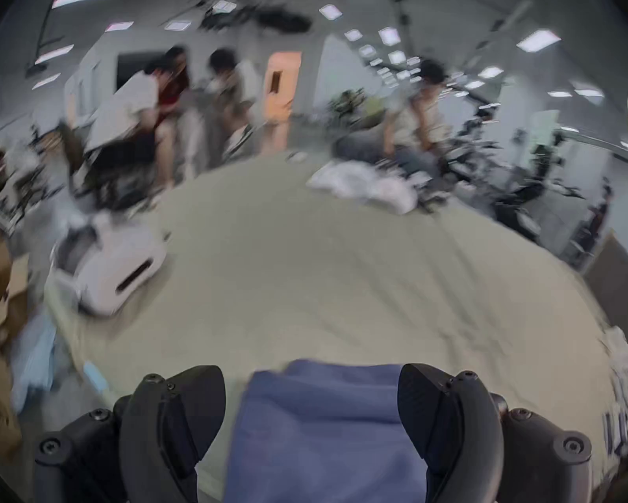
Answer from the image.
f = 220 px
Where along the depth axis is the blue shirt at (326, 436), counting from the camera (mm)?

It's about 185 millimeters away.

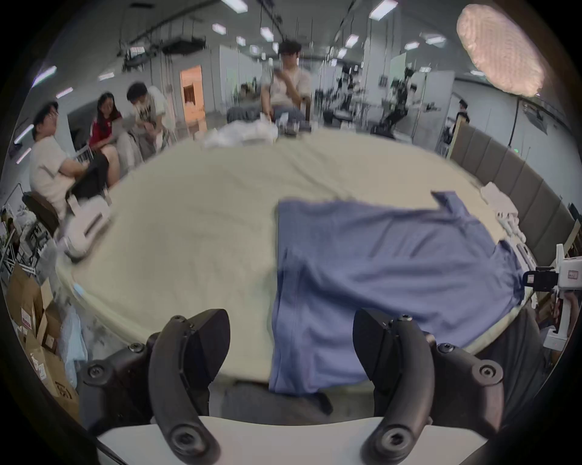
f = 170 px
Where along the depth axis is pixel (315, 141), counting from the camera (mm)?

It's about 676 millimeters away.

